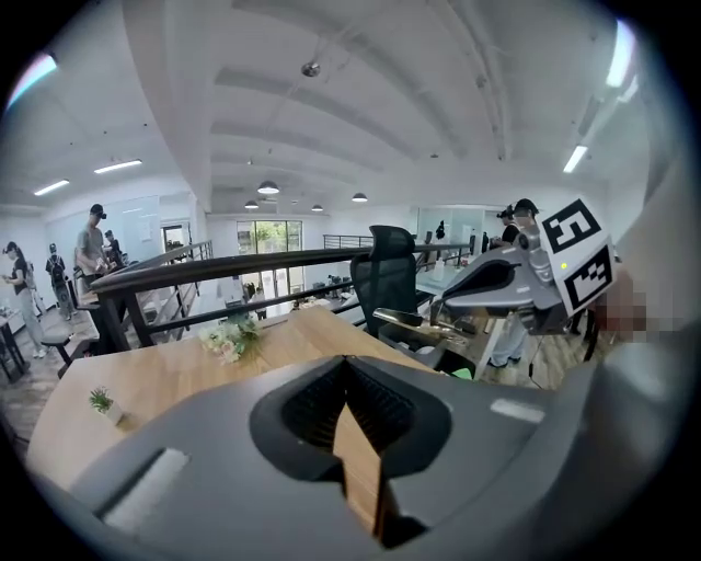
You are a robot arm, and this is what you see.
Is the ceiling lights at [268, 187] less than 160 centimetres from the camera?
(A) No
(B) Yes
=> A
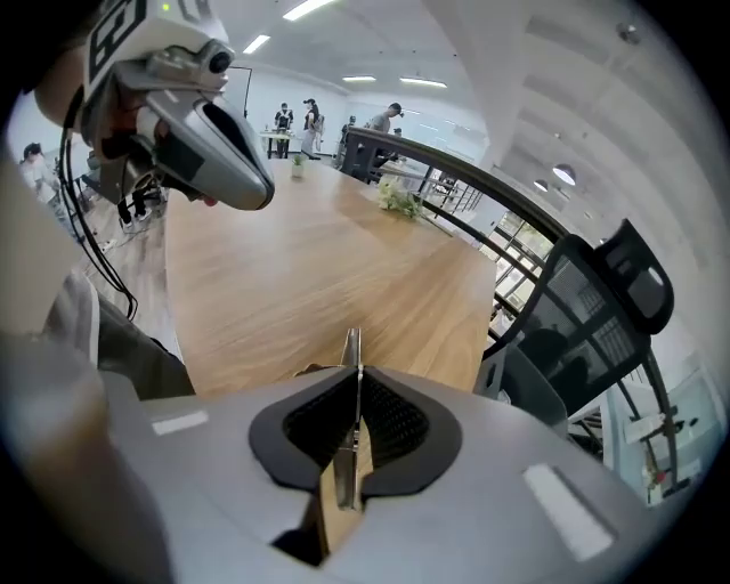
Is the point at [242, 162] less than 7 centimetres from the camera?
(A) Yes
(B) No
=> B
